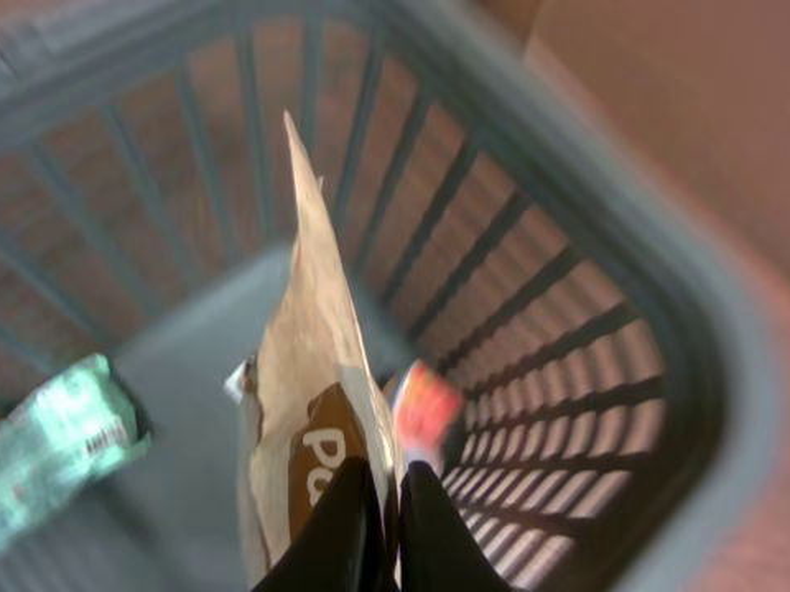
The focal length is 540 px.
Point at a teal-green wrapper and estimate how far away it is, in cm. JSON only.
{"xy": [17, 471], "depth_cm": 33.7}
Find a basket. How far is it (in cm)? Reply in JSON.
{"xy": [76, 206], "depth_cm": 26.5}
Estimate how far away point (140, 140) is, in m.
0.261
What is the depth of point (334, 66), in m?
0.290
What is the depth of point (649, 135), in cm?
61.5
